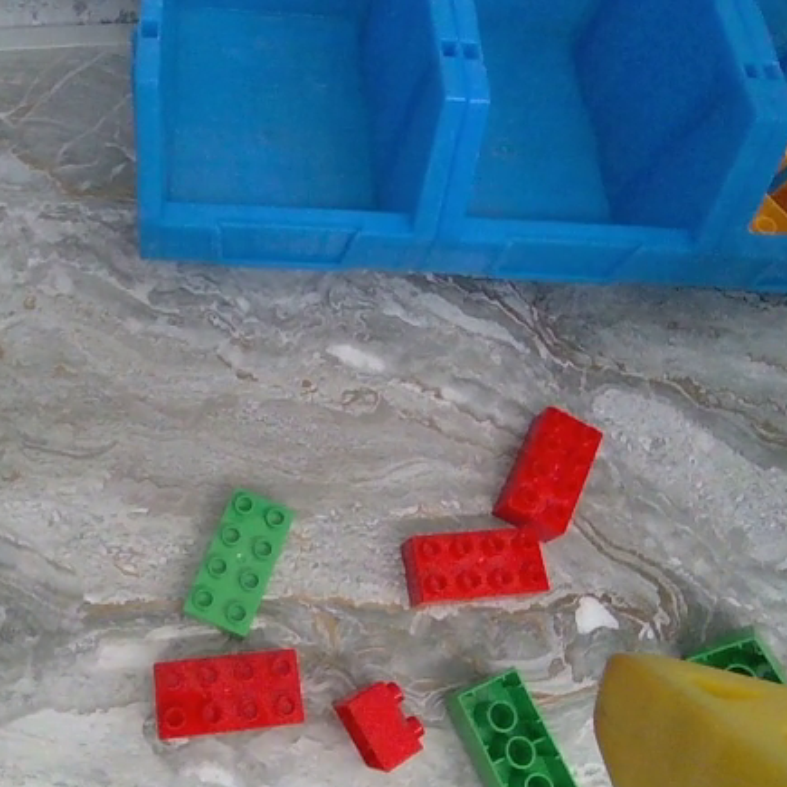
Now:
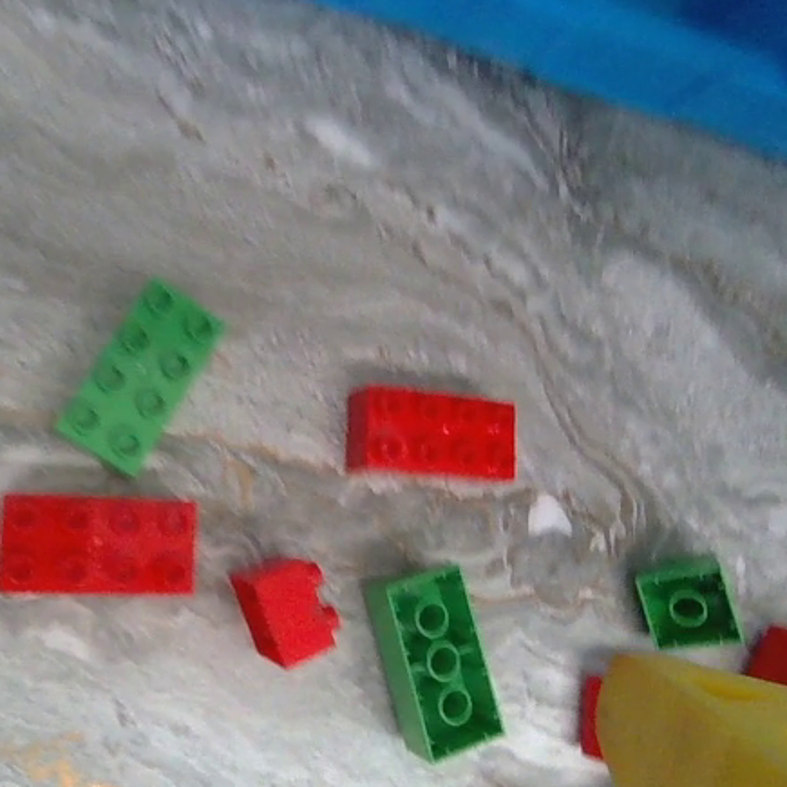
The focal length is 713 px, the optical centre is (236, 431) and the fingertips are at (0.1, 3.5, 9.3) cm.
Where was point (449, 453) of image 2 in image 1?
[489, 577]
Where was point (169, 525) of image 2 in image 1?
[276, 669]
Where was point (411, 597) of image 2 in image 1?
[482, 701]
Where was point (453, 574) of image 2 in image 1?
[511, 675]
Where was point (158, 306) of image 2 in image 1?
[242, 507]
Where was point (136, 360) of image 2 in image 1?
[233, 550]
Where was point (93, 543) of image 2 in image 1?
[223, 692]
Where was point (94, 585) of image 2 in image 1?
[230, 724]
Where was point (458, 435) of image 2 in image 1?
[494, 561]
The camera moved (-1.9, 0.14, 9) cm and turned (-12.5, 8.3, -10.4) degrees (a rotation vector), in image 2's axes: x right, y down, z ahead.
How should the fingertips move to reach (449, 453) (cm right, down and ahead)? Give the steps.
In image 1: (489, 577)
Lens distortion: small
Without the rotation = (489, 577) rotated by (12.5, -8.3, 10.4) degrees = (358, 449)
Disparity in x = 358 - 449 = -91 px
Pixels from centre = 358 - 236 = 122 px
Depth = (focal length * move right - pixels from centre * move ahead) / disparity = (713 * (-1.9) - 122 * 9) / (-91) = (-1354.7 - 1098) / (-91) = -2452.7 / (-91) = 27.0 cm
Right of the camera = (x - centre x) * depth / focal length = (449 - 236) * 27.0 / 713 = 8.1 cm
Down from the camera = (y - centre y) * depth / focal length = (453 - 431) * 27.0 / 713 = 0.8 cm
From the fingertips = (right, down, depth) - fingertips = (8.1, 0.8, 27.0) - (0.1, 3.5, 9.3) = (8.0, -2.7, 17.7) cm
If I closed now, would that point be between the fingertips? no
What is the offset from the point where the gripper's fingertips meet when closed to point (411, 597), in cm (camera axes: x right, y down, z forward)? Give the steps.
In image 1: (482, 701)
Lens distortion: small
Without the rotation = (482, 701) rotated by (12.5, -8.3, 10.4) degrees = (327, 556)
Disparity in x = 327 - 411 = -84 px
Pixels from centre = 327 - 236 = 91 px
Depth = (focal length * move right - pixels from centre * move ahead) / disparity = (713 * (-1.9) - 91 * 9) / (-84) = (-1354.7 - 819) / (-84) = -2173.7 / (-84) = 25.9 cm
Right of the camera = (x - centre x) * depth / focal length = (411 - 236) * 25.9 / 713 = 6.4 cm
Down from the camera = (y - centre y) * depth / focal length = (597 - 431) * 25.9 / 713 = 6.0 cm
From the fingertips = (right, down, depth) - fingertips = (6.4, 6.0, 25.9) - (0.1, 3.5, 9.3) = (6.3, 2.5, 16.6) cm
If I closed now, would that point be between the fingertips? no
